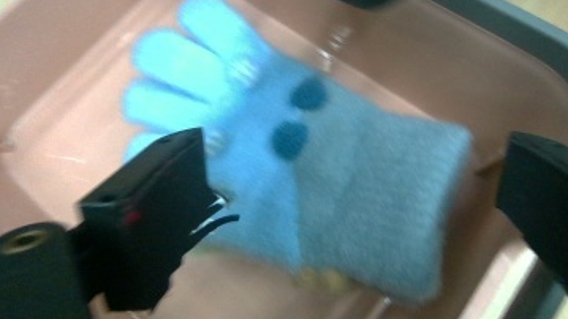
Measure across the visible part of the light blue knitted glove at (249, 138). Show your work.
Real size ≈ 12.4 cm
Opposite edges: (140, 80), (441, 241)
Size in the image = √((441 − 140)² + (241 − 80)²) = 341 px
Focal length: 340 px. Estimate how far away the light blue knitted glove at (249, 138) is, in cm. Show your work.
Depth = focal length × real size ÷ size in the image = 340 × 12.4 ÷ 341 = 12.4 cm
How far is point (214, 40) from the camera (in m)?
0.132
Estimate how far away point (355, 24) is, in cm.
17.4
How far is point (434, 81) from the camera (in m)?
0.168
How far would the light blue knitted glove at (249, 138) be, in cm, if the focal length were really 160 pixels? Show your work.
Depth = focal length × real size ÷ size in the image = 160 × 12.4 ÷ 341 = 5.8 cm
